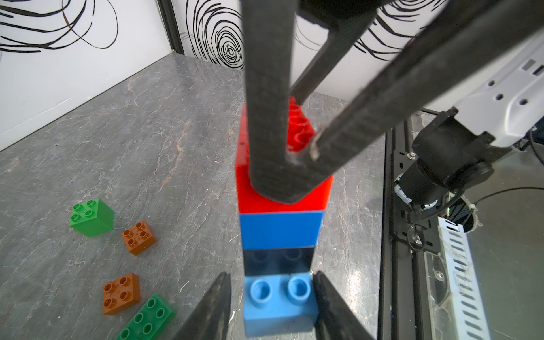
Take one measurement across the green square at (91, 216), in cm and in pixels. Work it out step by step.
Real size ≈ 5.0 cm
Edges: (87, 201), (96, 235)
Size in the image = √((96 - 87)² + (235 - 201)²) = 35 px
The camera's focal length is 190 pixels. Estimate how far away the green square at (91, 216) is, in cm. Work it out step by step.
Distance from the camera = focal length · real size / size in the image = 190 · 5.0 / 35 = 27.1 cm
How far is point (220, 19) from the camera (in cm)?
58.5
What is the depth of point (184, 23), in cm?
63.3
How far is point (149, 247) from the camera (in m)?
0.280
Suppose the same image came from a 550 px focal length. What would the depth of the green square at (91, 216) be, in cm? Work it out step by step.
Distance from the camera = focal length · real size / size in the image = 550 · 5.0 / 35 = 78.6 cm
